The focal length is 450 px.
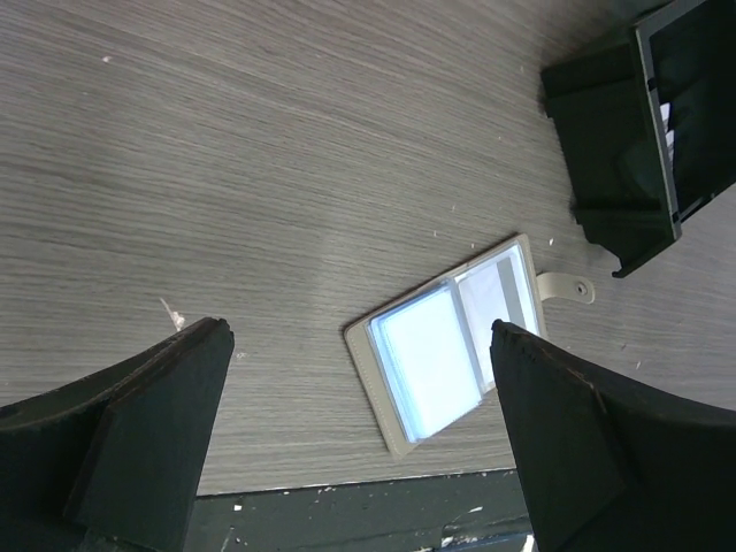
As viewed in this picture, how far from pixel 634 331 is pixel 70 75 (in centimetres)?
46.6

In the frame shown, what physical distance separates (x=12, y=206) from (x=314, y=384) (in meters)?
0.175

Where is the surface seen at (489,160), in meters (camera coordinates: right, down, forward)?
(0.083, -0.082, 0.313)

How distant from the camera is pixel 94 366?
0.217 m

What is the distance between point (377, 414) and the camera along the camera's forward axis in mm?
295

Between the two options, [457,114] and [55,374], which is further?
[457,114]

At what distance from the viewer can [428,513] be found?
0.335m

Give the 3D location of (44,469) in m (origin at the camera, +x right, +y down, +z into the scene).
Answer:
(-0.046, 0.027, 0.064)

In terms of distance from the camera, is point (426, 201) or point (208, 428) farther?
point (426, 201)

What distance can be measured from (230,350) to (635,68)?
0.894 ft

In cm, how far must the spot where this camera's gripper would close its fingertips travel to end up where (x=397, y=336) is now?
14.0

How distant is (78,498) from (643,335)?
476mm

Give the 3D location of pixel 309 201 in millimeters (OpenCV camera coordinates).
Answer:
(-34, -43, 256)

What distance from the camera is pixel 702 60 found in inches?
12.88

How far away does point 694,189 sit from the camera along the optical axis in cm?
38.0

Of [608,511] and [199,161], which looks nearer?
[608,511]

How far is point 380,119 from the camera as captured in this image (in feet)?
0.884

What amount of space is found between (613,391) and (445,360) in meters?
0.220

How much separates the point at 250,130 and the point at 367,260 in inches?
3.95

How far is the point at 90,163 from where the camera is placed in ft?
0.671

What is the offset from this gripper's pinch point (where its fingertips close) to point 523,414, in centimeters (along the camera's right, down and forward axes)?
(4.5, 1.8, -3.0)

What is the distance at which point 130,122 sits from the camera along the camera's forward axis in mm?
210

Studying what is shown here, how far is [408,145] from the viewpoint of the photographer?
0.281 metres

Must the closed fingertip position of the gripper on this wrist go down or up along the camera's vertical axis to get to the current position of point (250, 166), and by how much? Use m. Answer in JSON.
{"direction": "up", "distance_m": 0.078}

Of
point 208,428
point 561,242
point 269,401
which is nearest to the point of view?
point 208,428

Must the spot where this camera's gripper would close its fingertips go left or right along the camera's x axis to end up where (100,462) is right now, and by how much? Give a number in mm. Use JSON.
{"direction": "left", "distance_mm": 43}

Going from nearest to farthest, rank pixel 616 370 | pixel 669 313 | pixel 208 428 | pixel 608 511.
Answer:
1. pixel 608 511
2. pixel 208 428
3. pixel 616 370
4. pixel 669 313
